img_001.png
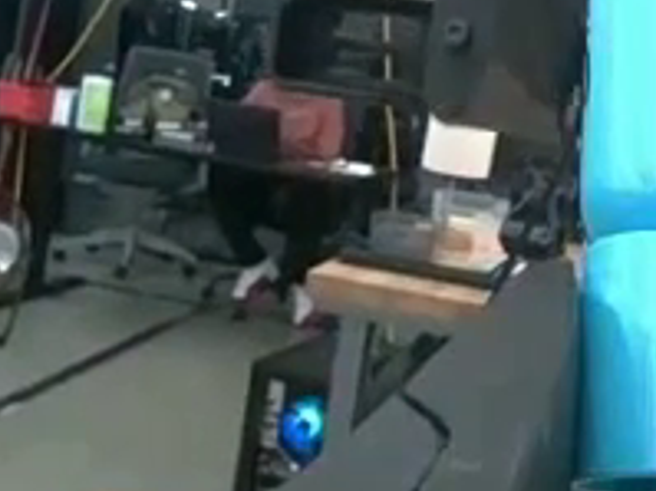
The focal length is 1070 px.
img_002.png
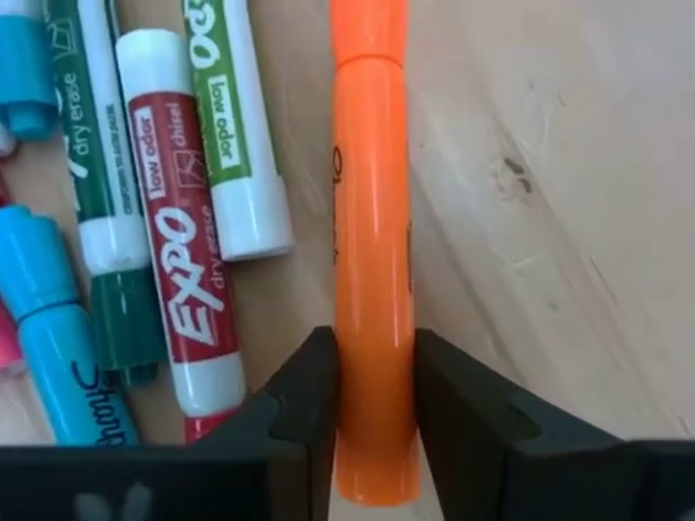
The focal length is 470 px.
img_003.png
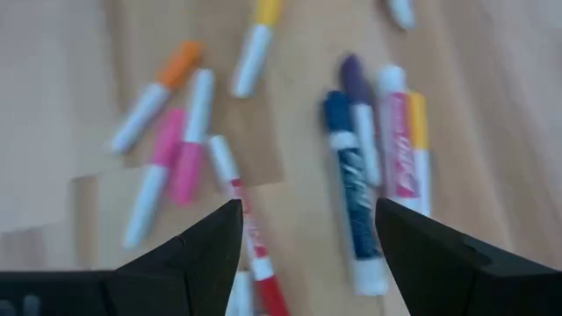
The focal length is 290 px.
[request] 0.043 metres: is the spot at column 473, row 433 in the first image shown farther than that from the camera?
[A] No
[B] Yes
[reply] [B] Yes
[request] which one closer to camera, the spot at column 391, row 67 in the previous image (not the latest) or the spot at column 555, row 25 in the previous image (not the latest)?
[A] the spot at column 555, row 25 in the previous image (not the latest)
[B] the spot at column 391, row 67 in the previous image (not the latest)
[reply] [B] the spot at column 391, row 67 in the previous image (not the latest)
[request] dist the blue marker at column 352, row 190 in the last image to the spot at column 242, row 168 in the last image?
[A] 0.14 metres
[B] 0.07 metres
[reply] [B] 0.07 metres
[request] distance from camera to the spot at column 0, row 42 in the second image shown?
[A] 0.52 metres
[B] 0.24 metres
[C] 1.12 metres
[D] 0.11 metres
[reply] [D] 0.11 metres
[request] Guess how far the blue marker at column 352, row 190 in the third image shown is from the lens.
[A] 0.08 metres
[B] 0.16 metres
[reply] [B] 0.16 metres
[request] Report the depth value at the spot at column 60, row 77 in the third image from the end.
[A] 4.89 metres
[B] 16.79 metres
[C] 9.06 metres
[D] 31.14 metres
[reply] [A] 4.89 metres
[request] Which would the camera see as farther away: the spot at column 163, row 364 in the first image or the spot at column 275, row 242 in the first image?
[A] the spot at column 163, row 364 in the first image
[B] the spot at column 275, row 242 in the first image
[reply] [B] the spot at column 275, row 242 in the first image
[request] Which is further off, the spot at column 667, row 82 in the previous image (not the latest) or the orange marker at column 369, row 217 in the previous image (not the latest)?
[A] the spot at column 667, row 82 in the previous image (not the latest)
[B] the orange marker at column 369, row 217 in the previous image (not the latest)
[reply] [A] the spot at column 667, row 82 in the previous image (not the latest)
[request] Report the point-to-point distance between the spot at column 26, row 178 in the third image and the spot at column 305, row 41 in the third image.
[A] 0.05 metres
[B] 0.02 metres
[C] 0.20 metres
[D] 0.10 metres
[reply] [C] 0.20 metres
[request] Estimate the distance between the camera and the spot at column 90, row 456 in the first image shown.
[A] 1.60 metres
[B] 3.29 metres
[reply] [B] 3.29 metres
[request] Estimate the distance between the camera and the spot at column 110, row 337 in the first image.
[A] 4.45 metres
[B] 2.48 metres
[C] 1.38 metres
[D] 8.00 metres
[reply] [A] 4.45 metres
